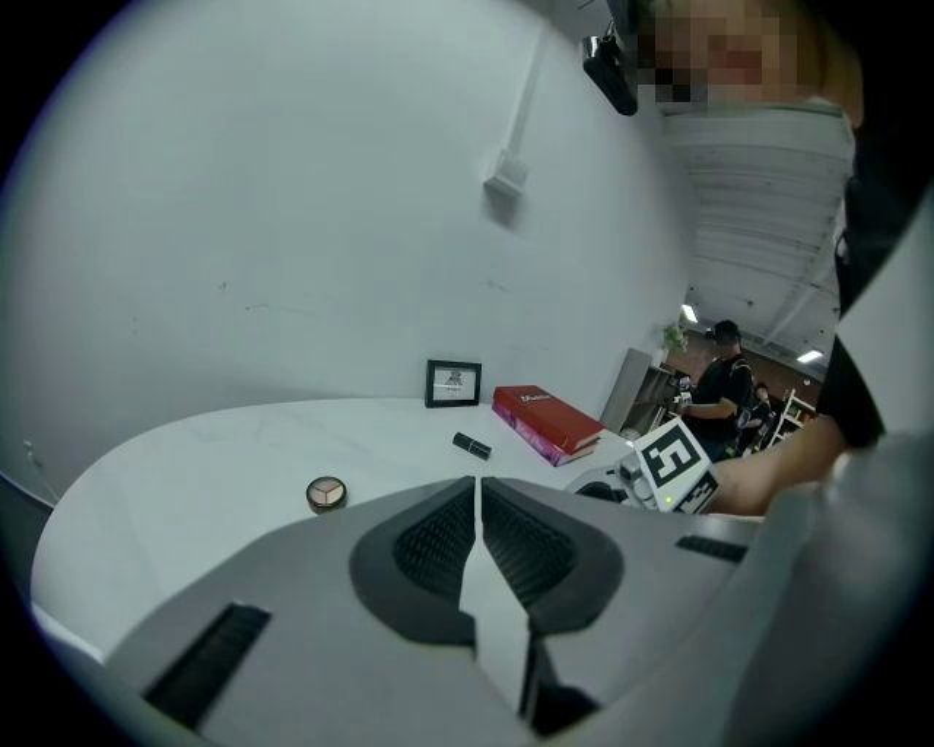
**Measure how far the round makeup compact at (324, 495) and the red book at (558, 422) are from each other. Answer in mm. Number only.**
440

